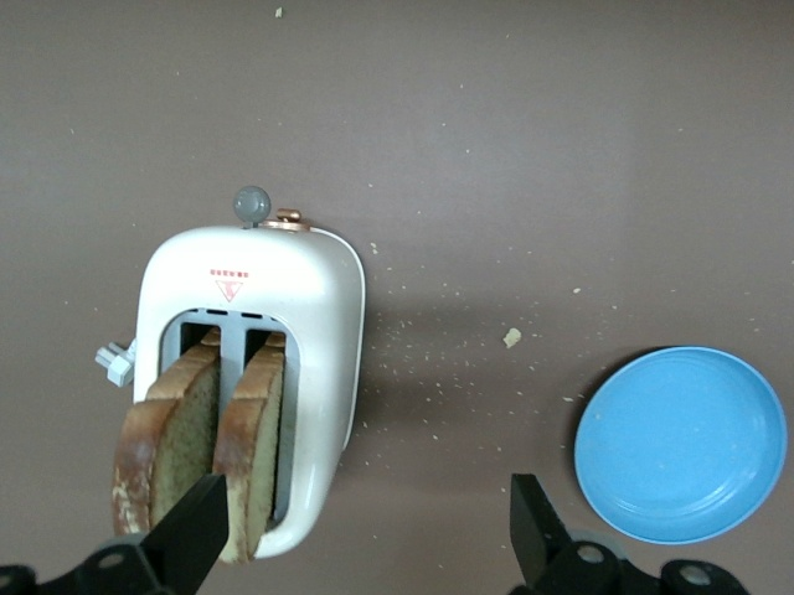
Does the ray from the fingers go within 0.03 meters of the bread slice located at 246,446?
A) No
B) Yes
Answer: A
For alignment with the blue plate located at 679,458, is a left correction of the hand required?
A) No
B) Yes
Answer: A
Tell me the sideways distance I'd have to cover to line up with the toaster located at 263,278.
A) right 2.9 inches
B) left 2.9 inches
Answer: B
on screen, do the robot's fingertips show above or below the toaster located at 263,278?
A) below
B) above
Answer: A
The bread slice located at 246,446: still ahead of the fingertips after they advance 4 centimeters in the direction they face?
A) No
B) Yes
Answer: B
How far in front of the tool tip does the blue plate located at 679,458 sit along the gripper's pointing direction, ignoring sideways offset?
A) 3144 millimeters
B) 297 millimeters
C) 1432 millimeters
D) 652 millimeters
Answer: B
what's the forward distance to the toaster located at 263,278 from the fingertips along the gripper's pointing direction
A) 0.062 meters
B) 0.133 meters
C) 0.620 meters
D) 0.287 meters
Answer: B
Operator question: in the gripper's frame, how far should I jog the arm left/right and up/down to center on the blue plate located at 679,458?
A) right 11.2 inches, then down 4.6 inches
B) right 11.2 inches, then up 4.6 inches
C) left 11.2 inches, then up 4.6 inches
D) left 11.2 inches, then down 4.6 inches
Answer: A
